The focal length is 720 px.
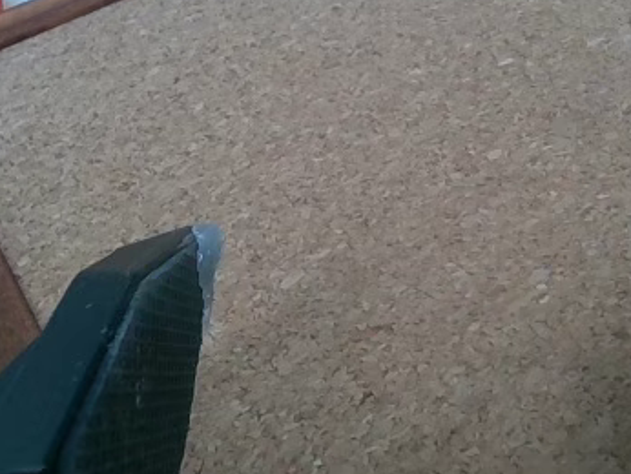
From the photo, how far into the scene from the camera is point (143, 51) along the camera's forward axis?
8.24 inches

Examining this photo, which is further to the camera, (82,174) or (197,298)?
(82,174)

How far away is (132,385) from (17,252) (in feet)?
0.32

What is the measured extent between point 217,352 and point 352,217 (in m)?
0.04

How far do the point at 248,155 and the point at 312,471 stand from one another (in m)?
0.08

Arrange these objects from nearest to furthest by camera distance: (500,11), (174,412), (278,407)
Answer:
(174,412) < (278,407) < (500,11)

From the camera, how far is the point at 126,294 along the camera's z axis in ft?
0.26

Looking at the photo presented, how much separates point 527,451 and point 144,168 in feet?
0.35

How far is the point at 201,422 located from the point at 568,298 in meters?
0.07

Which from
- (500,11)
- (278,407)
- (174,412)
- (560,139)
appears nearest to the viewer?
(174,412)

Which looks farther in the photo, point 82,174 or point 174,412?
point 82,174

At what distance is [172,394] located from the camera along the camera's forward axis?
0.307ft

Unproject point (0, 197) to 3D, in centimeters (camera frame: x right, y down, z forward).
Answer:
(-7.4, -1.0, 17.6)

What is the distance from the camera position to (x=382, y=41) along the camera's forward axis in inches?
7.72

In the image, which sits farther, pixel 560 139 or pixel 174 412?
pixel 560 139

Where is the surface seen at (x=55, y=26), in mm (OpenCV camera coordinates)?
(-81, -66, 226)

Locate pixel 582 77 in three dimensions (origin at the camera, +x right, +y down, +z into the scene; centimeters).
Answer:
(6.7, -4.0, 17.3)

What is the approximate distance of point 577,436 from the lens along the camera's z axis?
0.12 meters

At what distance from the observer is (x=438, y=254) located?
0.14 meters

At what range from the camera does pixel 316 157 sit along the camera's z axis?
6.64 inches

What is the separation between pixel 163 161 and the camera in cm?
17.5

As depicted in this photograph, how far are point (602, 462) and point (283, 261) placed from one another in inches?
2.79

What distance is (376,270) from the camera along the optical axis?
0.473 ft
